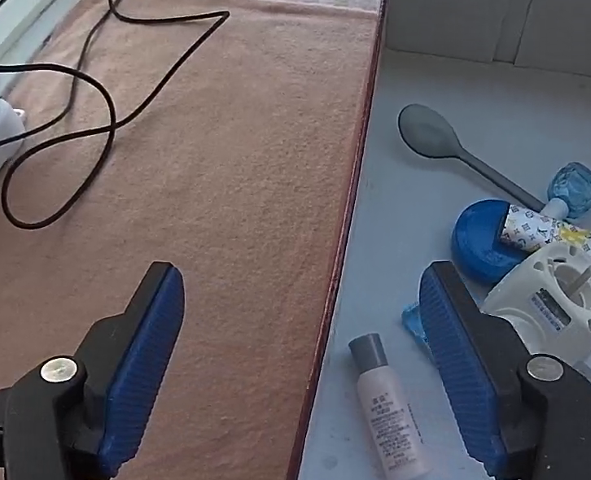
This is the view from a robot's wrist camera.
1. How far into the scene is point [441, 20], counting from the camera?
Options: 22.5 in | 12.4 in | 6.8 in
12.4 in
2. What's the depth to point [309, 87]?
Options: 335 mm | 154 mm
335 mm
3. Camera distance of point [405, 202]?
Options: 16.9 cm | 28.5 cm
28.5 cm
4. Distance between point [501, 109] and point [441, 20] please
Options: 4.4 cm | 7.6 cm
7.6 cm
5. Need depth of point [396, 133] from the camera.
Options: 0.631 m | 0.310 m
0.310 m
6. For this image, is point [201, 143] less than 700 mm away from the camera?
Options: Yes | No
Yes
